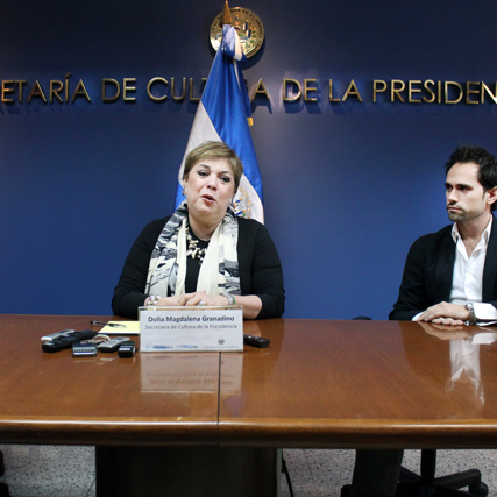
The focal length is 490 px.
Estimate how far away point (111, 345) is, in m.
1.287
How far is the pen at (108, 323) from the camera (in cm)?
164.5
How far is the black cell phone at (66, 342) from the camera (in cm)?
134.7
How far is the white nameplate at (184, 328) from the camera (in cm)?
124.3
